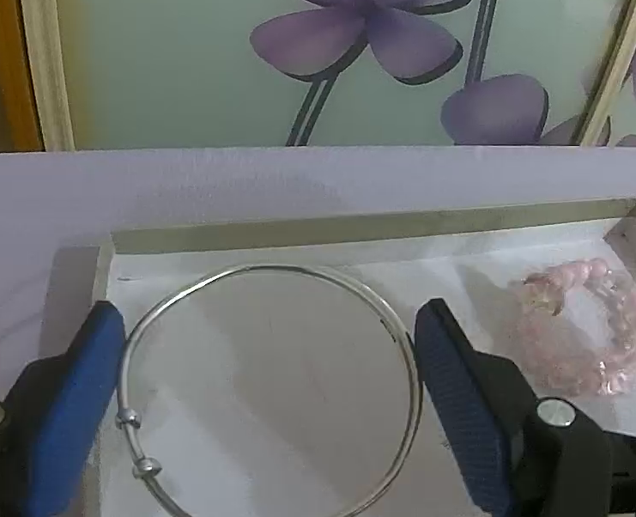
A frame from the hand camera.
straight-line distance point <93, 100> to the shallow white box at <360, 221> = 50 centimetres
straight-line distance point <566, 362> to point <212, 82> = 53 centimetres
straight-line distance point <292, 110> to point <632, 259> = 49 centimetres
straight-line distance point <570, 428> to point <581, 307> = 20 centimetres
